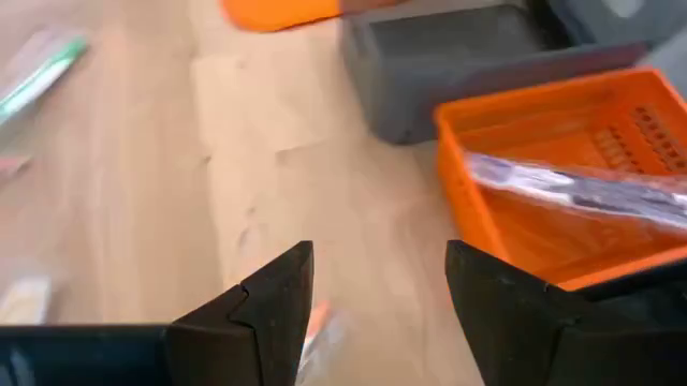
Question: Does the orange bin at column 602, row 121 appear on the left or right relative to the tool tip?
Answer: right

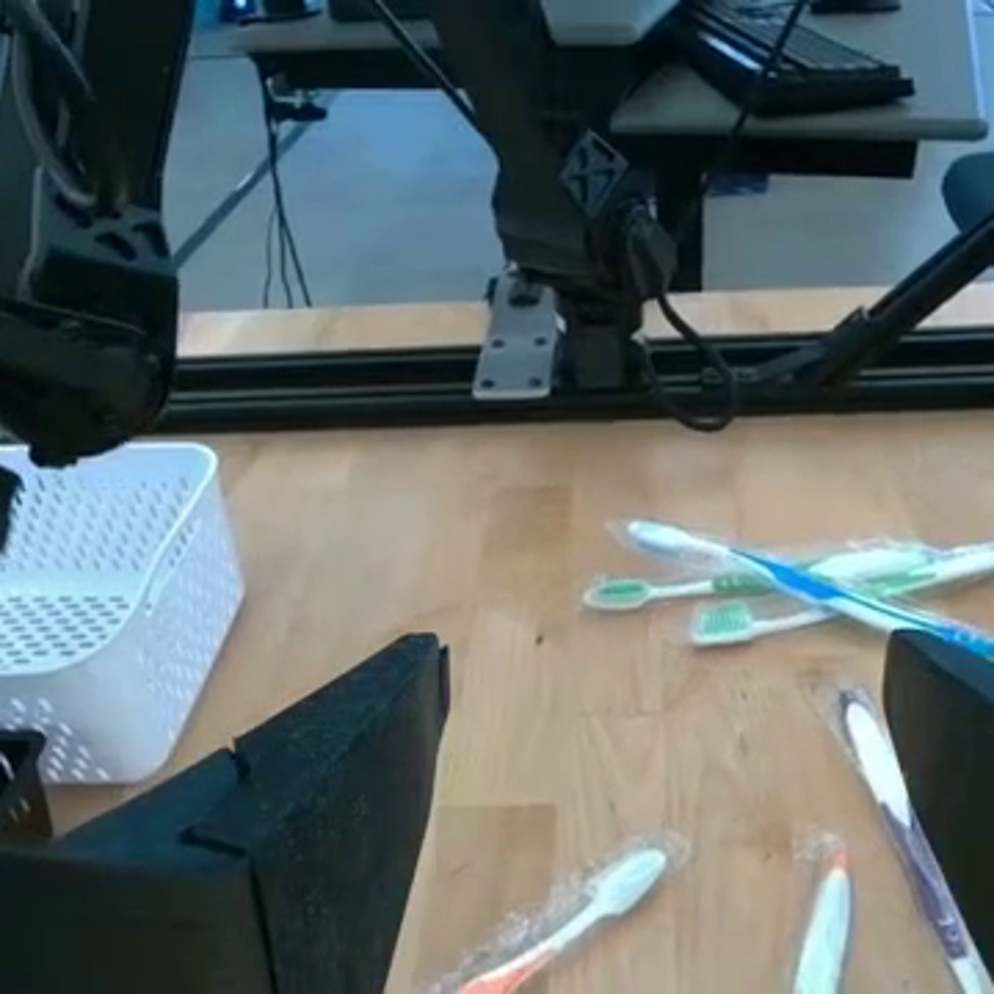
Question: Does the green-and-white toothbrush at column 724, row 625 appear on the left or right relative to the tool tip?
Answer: right

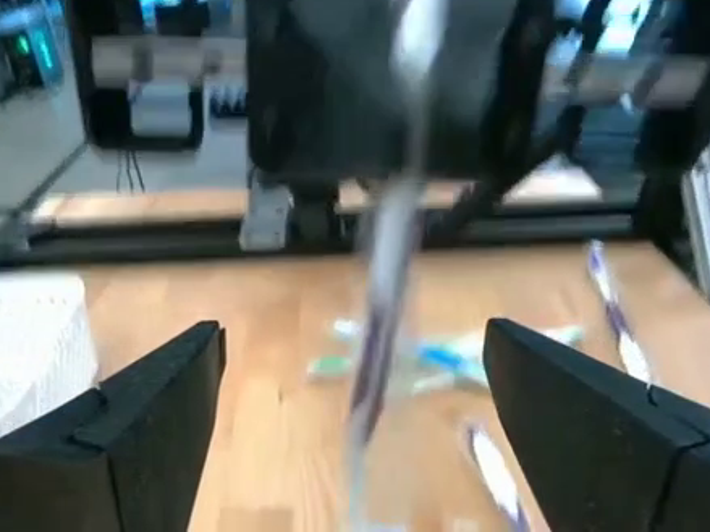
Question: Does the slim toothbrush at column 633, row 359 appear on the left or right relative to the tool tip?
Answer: right

